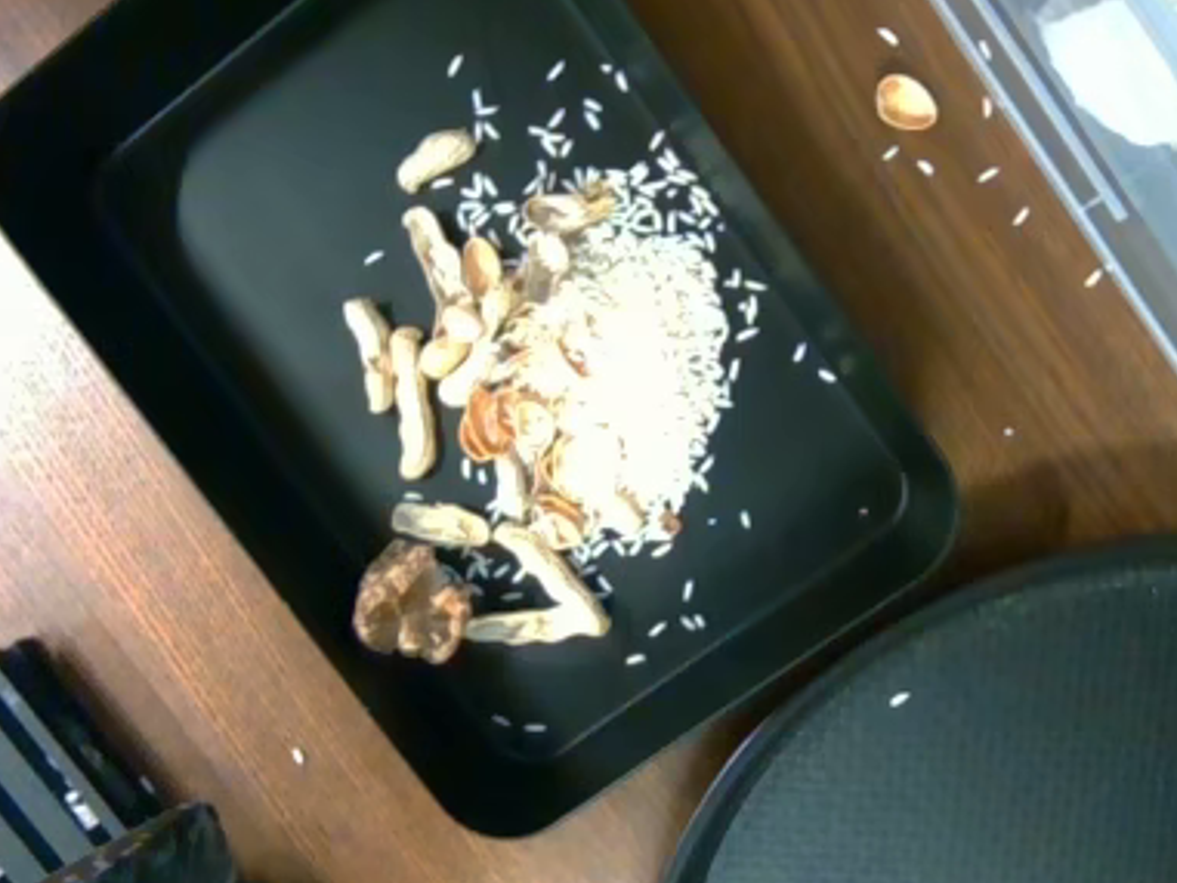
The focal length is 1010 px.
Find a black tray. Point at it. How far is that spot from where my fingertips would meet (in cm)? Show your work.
Where the fingertips would meet: at (719, 856), depth ≈ 9.5 cm
Black tray: at (193, 146), depth ≈ 32.6 cm
Ahead = object depth - fingertip depth = 32.6 - 9.5 = 23.1 cm
Right of the fingertips ≈ -17.5 cm
Down from the fingertips ≈ -15.0 cm
Total distance = sqrt(ahead^2 + right^2 + down^2) = sqrt(23.1^2 + (-17.5)^2 + (-15.0)^2) = 32.6 cm
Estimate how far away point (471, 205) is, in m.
0.325
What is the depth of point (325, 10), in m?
0.320
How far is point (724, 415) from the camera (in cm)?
33.0
